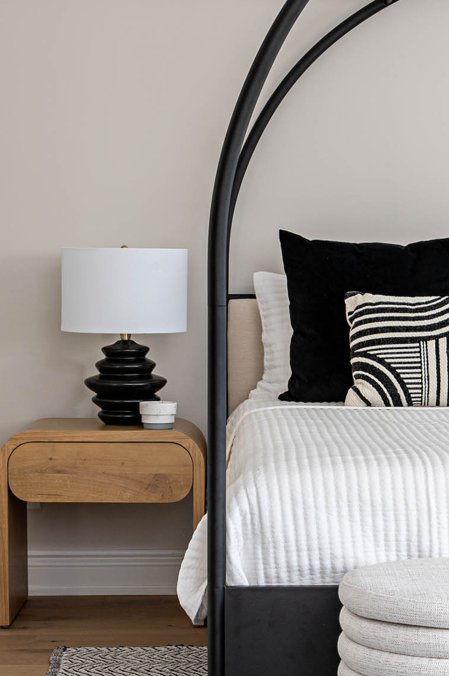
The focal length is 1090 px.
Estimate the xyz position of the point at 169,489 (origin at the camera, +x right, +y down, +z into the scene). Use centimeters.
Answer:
(-17, 46, 331)

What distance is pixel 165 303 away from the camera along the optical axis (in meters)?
3.45

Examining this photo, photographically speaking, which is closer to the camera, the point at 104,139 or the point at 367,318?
the point at 367,318

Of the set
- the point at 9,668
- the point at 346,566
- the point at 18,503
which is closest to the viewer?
the point at 346,566

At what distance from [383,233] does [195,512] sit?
4.09 feet

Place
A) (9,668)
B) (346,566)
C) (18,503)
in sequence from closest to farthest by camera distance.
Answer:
(346,566)
(9,668)
(18,503)

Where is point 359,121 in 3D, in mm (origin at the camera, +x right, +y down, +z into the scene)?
(468, -753, 3852)

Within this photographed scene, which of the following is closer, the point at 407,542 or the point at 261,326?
the point at 407,542

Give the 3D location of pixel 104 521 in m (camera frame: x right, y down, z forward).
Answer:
(-0.42, 0.64, 3.79)

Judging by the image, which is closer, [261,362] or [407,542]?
[407,542]

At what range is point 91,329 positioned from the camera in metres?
3.42

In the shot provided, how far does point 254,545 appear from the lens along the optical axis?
2.07 meters

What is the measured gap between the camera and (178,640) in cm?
323

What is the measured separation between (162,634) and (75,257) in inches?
47.0

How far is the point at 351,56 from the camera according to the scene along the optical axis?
3.84 m

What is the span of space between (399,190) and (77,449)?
146cm

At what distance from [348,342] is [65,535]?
1.24 m

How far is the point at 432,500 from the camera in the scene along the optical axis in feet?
6.84

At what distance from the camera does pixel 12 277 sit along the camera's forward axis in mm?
3810

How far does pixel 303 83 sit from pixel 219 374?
199 centimetres

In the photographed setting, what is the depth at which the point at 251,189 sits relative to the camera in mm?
3842

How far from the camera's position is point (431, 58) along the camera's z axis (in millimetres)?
3854

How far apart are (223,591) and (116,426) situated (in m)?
1.55
